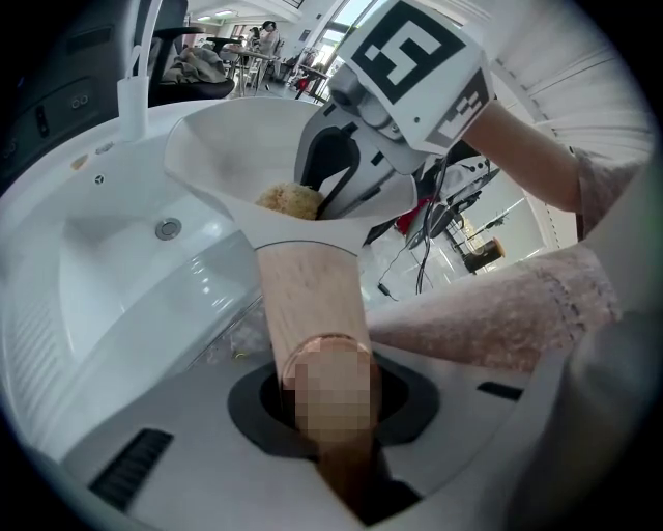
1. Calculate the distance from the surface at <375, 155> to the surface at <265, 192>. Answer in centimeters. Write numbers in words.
Ten centimetres
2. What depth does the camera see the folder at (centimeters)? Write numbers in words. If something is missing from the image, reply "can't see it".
can't see it
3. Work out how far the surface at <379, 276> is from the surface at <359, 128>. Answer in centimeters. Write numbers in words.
One hundred fifty centimetres
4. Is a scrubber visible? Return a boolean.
True
